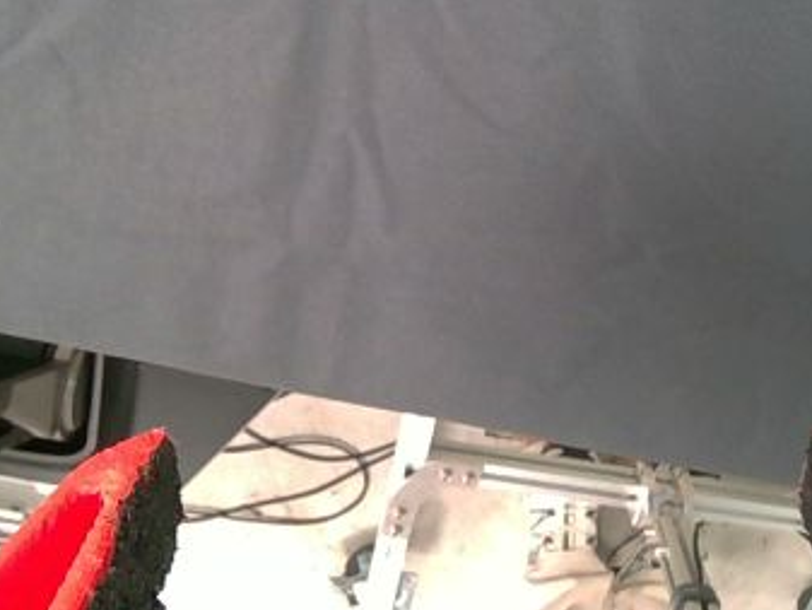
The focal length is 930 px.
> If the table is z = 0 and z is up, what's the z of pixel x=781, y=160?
~0.0 cm
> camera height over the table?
~25.2 cm
